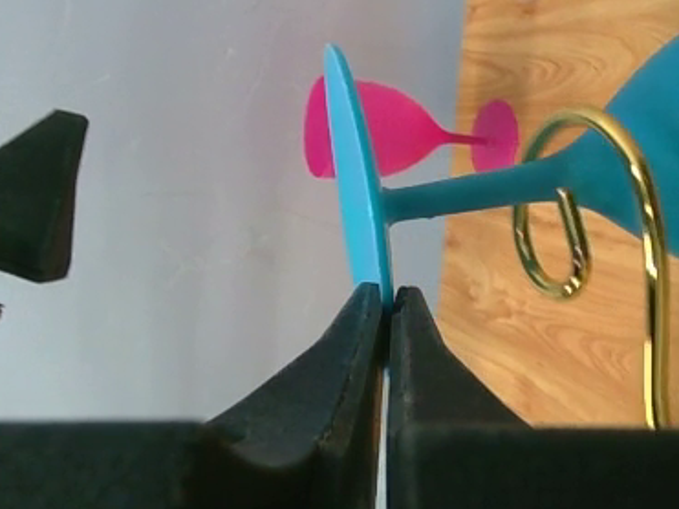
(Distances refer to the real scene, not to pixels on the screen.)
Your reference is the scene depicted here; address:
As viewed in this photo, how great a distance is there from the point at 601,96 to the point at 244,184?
0.348m

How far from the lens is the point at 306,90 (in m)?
0.700

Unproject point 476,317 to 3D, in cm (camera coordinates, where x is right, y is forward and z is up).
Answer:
(12.9, 66.1, -5.9)

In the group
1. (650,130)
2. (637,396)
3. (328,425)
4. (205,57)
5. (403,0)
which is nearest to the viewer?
(328,425)

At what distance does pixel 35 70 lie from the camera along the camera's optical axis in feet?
2.015

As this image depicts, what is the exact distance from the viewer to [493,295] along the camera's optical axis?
25.05 inches

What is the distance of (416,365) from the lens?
0.099 metres

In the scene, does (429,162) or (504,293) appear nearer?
(504,293)

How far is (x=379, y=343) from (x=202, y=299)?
60.7 cm

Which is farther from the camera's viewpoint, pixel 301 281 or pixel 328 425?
pixel 301 281

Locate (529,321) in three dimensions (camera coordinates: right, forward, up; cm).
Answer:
(15.9, 58.6, -5.6)

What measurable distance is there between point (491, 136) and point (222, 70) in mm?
256

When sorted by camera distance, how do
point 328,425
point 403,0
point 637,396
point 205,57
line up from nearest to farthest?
point 328,425 → point 637,396 → point 205,57 → point 403,0

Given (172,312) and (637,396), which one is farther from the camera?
(172,312)

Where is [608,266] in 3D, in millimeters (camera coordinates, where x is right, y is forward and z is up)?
(194, 496, -9)

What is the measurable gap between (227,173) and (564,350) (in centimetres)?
35.1

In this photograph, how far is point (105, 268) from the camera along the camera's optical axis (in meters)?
0.667

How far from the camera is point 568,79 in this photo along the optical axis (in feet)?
1.741

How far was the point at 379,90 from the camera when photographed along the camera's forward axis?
56.3 centimetres

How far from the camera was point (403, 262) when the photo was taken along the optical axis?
0.760 metres

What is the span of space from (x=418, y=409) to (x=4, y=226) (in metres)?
0.295

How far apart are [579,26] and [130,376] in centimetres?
50.4

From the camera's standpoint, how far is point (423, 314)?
125 millimetres
